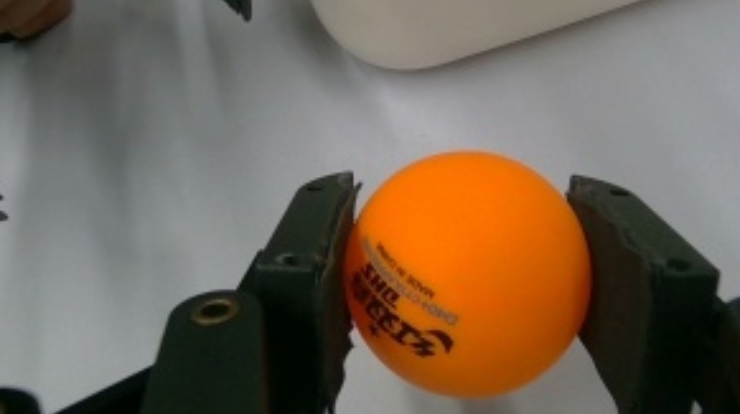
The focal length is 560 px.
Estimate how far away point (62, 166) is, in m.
0.191
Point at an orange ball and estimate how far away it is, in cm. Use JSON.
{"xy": [469, 257], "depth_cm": 6.6}
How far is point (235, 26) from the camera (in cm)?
21.5
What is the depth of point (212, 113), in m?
0.196
